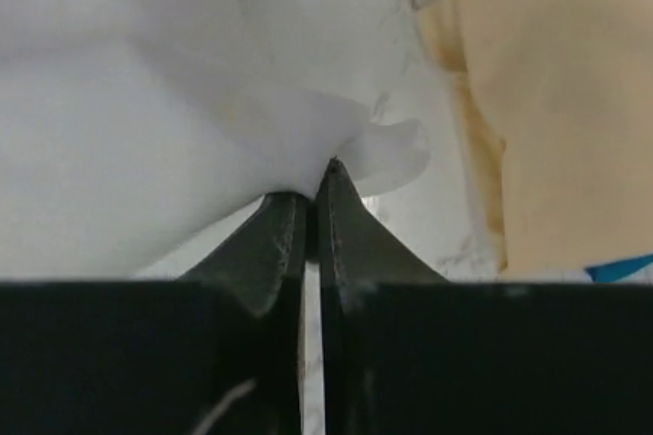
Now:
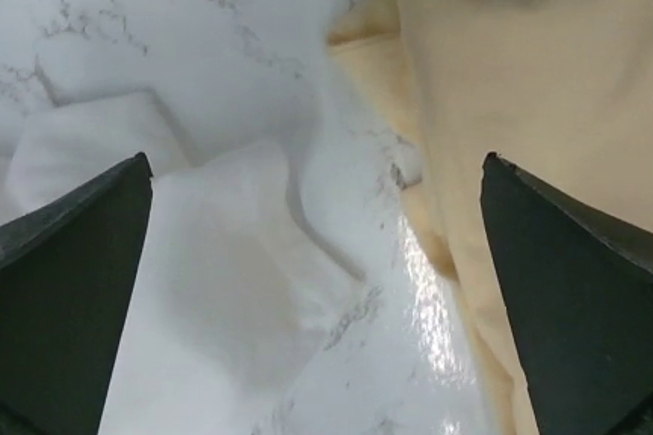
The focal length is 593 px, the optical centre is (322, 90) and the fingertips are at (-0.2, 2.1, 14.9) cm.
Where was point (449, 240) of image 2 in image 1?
[462, 27]
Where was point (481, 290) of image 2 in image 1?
[485, 65]
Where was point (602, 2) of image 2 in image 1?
out of view
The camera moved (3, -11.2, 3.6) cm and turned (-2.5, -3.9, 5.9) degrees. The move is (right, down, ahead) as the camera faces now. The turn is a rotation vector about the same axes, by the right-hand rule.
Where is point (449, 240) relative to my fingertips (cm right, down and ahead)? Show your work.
Same point in image 1: (462, 27)
Lens distortion: small
With the camera's turn undone = (462, 27) rotated by (2.5, 3.9, -5.9) degrees = (498, -17)
Disparity in y = -17 - 240 = -257 px
Pixels from centre = -17 - 90 = -107 px
Depth = (focal length · move down - pixels from centre · move ahead) / disparity = (593 · (-11.2) - (-107) · 3.6) / (-257) = (-6641.6 - (-385.2)) / (-257) = -6256.4 / (-257) = 24.3 cm
Right of the camera = (x - centre x) · depth / focal length = (449 - 322) · 24.3 / 593 = 5.2 cm
Down from the camera = (y - centre y) · depth / focal length = (240 - 90) · 24.3 / 593 = 6.1 cm
Offset = (right, down, depth) - fingertips = (5.2, 6.1, 24.3) - (-0.2, 2.1, 14.9) = (5.4, 4.0, 9.4) cm
If I closed now, would that point be between the fingertips? no
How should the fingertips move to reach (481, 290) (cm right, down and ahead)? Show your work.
Same point in image 1: (485, 65)
Lens distortion: small
With the camera's turn undone = (485, 65) rotated by (2.5, 3.9, -5.9) degrees = (525, 19)
Disparity in y = 19 - 290 = -271 px
Pixels from centre = 19 - 90 = -71 px
Depth = (focal length · move down - pixels from centre · move ahead) / disparity = (593 · (-11.2) - (-71) · 3.6) / (-271) = (-6641.6 - (-255.6)) / (-271) = -6386 / (-271) = 23.6 cm
Right of the camera = (x - centre x) · depth / focal length = (481 - 322) · 23.6 / 593 = 6.3 cm
Down from the camera = (y - centre y) · depth / focal length = (290 - 90) · 23.6 / 593 = 8.0 cm
Offset = (right, down, depth) - fingertips = (6.3, 8.0, 23.6) - (-0.2, 2.1, 14.9) = (6.5, 5.9, 8.7) cm
If I closed now, would that point be between the fingertips? no
